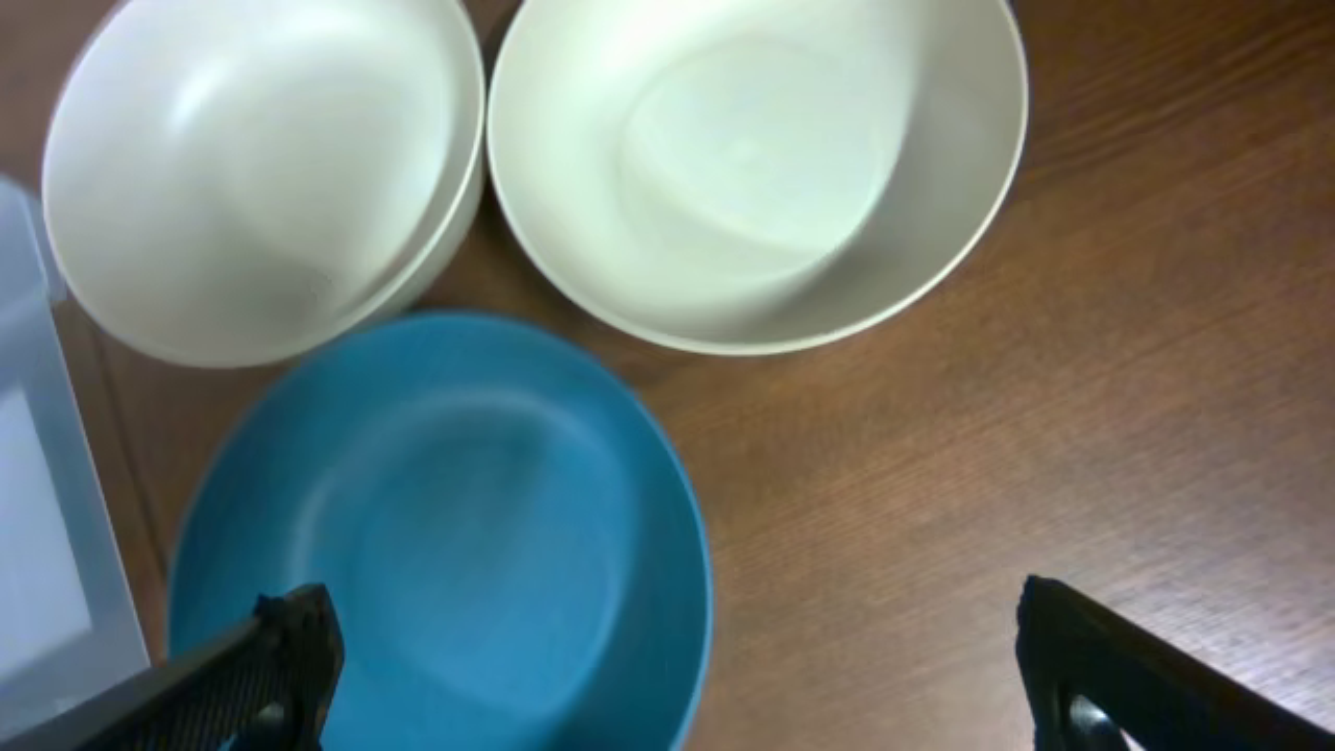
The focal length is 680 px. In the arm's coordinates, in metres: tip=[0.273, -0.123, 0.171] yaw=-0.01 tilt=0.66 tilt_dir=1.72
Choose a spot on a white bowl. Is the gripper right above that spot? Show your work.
White bowl: pixel (261, 170)
Going straight down, the gripper lands at: (720, 559)
Offset right in the picture ≈ -0.230 m
Offset up in the picture ≈ 0.188 m
Picture right, in the arm's axes = (cos(yaw), sin(yaw)) = (cos(-0.01), sin(-0.01)) = (1.000, -0.010)
Picture up, in the arm's axes = (-sin(yaw), cos(yaw)) = (0.010, 1.000)
Move = offset right · picture right + offset up · picture up = -0.230 · (1.000, -0.010) + 0.188 · (0.010, 1.000) = (-0.228, 0.190) m
New position = tip + move = (0.273, -0.123) + (-0.228, 0.190) = (0.045, 0.067) m
Distance to move = √((-0.228)² + 0.190²) = 0.297 m
Lined up (within 0.02 m)? 0.297 ≥ 0.02, so no
